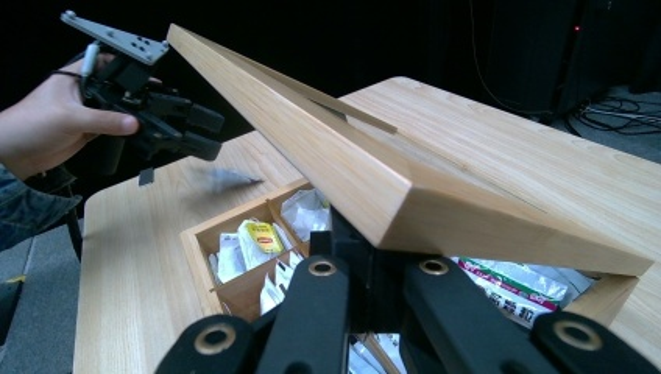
The range from the camera to point column 259, row 278 is 0.247 m.
The distance from the camera to point column 287, row 228 comes out to 0.274 m.
The z-distance from the camera to point column 644, row 47 is 1.834 m.
Subtracting the depth of point column 630, row 175 from that of point column 547, row 94 gives 1.250 m.
